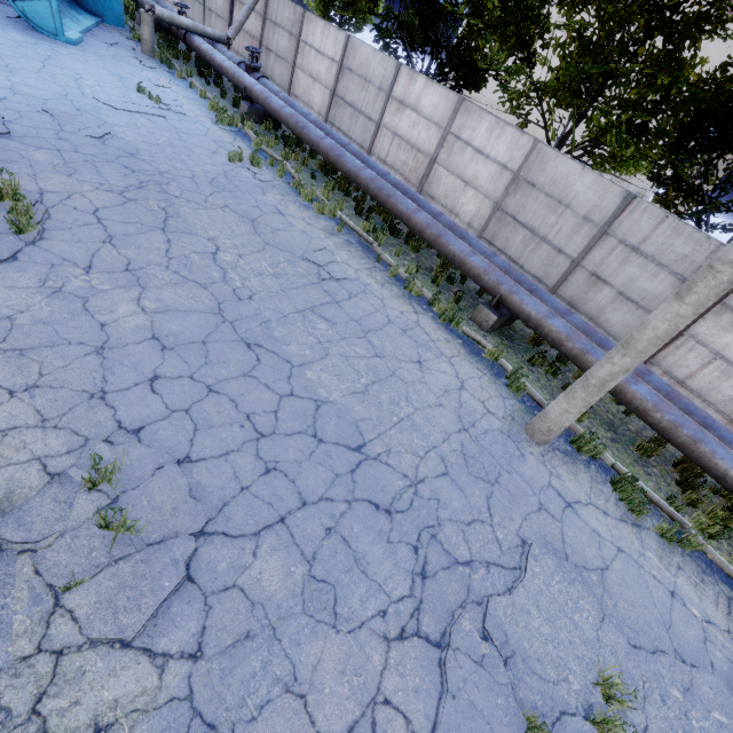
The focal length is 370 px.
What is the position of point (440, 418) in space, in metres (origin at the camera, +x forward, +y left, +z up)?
(6.21, -1.25, -0.88)

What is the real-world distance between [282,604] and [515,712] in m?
2.51

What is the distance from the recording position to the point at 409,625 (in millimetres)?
3785

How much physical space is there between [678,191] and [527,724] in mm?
14128

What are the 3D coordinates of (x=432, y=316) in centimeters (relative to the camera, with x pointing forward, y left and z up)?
(863, -155, 117)

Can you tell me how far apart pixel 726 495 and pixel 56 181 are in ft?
48.4

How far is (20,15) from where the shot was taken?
11.8 meters

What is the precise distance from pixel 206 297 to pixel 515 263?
894 cm

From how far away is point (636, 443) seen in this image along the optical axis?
773cm

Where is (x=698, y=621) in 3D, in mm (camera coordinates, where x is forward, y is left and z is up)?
(5238, -4739, -3642)

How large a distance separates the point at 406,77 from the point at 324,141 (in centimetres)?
377

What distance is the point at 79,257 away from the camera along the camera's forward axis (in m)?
5.70

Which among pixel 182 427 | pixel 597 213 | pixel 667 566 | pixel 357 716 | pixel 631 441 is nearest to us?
pixel 357 716

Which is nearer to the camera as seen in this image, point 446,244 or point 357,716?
point 357,716

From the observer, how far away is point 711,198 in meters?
11.1

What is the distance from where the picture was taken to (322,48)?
47.1ft

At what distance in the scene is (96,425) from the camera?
4020mm

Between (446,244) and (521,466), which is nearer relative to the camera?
(521,466)

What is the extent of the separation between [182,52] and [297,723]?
24564 millimetres

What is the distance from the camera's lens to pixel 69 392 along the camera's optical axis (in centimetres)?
416

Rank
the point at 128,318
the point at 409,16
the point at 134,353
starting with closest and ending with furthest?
the point at 134,353 < the point at 128,318 < the point at 409,16

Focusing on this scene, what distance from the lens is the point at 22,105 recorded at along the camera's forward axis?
27.4ft

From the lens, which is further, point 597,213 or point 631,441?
point 597,213
